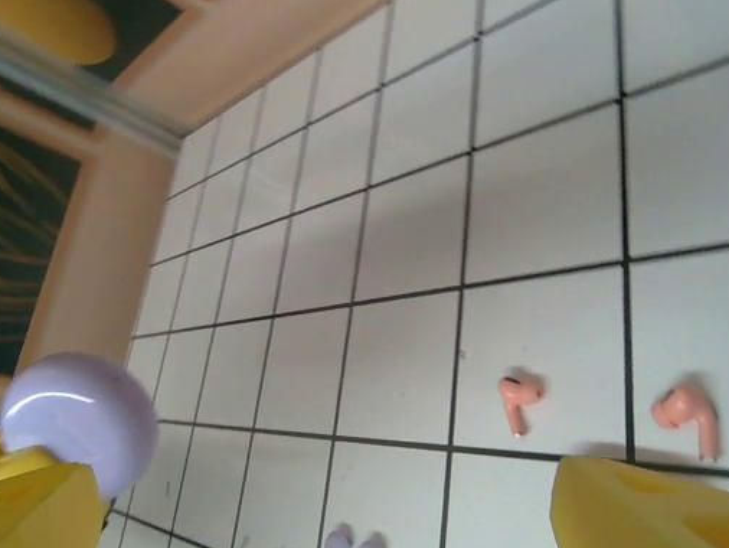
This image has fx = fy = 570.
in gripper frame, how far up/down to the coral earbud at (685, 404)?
Down by 8.1 cm.
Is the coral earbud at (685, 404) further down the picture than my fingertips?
No.
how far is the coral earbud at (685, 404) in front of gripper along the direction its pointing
12.3 cm.
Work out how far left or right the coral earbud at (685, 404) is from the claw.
Right by 15.5 cm.
